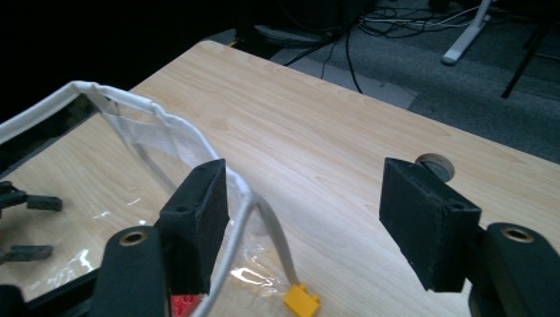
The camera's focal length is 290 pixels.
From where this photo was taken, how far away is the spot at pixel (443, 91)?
The distance from the camera to the spot at pixel (443, 91) comes out to 137.4 cm.

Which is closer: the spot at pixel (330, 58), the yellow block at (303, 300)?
Comparing how far the spot at pixel (330, 58) and the yellow block at (303, 300) are from the camera, the nearer is the yellow block at (303, 300).

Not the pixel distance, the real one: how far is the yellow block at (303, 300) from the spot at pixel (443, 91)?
From the yellow block at (303, 300) to the spot at pixel (443, 91) it is 141.6 cm.

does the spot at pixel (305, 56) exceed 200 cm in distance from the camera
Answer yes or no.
no

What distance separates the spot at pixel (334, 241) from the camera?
Relative to the camera, the spot at pixel (334, 241) sits at a depth of 33.7 cm.

